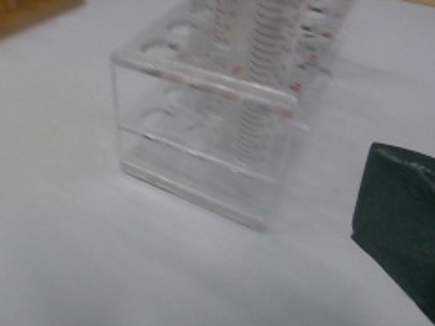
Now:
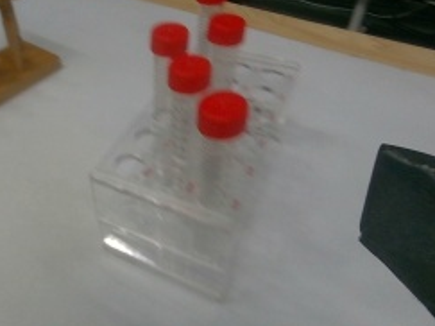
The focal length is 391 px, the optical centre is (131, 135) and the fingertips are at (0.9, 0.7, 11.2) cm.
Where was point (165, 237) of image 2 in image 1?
[199, 141]
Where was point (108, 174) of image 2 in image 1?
[134, 55]
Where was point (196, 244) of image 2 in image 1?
[237, 148]
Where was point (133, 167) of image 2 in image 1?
[164, 52]
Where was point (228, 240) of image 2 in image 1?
[286, 129]
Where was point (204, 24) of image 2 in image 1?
out of view
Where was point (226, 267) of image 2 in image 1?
[275, 177]
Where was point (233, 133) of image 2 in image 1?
out of view
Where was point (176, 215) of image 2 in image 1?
[216, 97]
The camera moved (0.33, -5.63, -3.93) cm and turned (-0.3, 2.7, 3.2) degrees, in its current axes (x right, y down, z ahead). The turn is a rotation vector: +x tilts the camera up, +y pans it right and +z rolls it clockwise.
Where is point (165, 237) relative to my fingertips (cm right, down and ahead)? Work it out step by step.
In image 1: (199, 141)
Lens distortion: small
With the camera's turn undone = (199, 141) rotated by (0.3, -2.7, -3.2) degrees = (180, 136)
Disparity in y = 136 − 237 = -101 px
Pixels from centre = 136 − 135 = 1 px
Depth = (focal length × move down − pixels from centre × move ahead) ÷ disparity = (391 × (-5.63) − 1 × (-3.93)) ÷ (-101) = (-2201.33 − (-3.93)) ÷ (-101) = -2197.4 ÷ (-101) = 21.8 cm
Right of the camera = (x − centre x) × depth ÷ focal length = (165 − 131) × 21.8 ÷ 391 = 1.9 cm
Down from the camera = (y − centre y) × depth ÷ focal length = (237 − 135) × 21.8 ÷ 391 = 5.7 cm
From the fingertips = (right, down, depth) − fingertips = (1.9, 5.7, 21.8) − (0.9, 0.7, 11.2) = (1.0, 5.0, 10.6) cm
If I closed now, would that point be between the fingertips? no
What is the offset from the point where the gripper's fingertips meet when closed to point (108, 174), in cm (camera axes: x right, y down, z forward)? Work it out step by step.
In image 1: (134, 55)
Lens distortion: small
With the camera's turn undone = (134, 55) rotated by (0.3, -2.7, -3.2) degrees = (111, 53)
Disparity in y = 53 − 174 = -121 px
Pixels from centre = 53 − 135 = -82 px
Depth = (focal length × move down − pixels from centre × move ahead) ÷ disparity = (391 × (-5.63) − (-82) × (-3.93)) ÷ (-121) = (-2201.33 − 322.26) ÷ (-121) = -2523.59 ÷ (-121) = 20.9 cm
Right of the camera = (x − centre x) × depth ÷ focal length = (108 − 131) × 20.9 ÷ 391 = -1.2 cm
Down from the camera = (y − centre y) × depth ÷ focal length = (174 − 135) × 20.9 ÷ 391 = 2.1 cm
From the fingertips = (right, down, depth) − fingertips = (-1.2, 2.1, 20.9) − (0.9, 0.7, 11.2) = (-2.1, 1.4, 9.7) cm
If I closed now, would that point be between the fingertips? no
